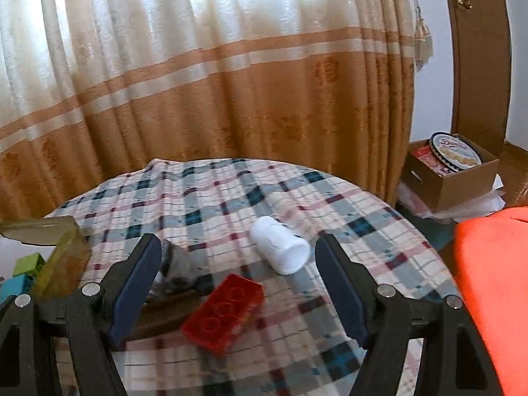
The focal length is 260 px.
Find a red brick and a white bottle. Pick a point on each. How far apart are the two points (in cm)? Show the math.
Red brick: at (224, 308), depth: about 16.7 cm
White bottle: at (280, 245), depth: about 19.7 cm
Gap across the image: about 5.9 cm
Depth gap = 19.7 - 16.7 = 3.0 cm
Distance = sqrt(gap across the image^2 + depth gap^2) = sqrt(5.9^2 + 3.0^2) = 6.6 cm
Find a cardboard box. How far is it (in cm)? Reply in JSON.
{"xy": [457, 178], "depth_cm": 59.9}
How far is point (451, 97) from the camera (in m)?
0.855
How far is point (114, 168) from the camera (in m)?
0.600
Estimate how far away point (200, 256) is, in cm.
24.8
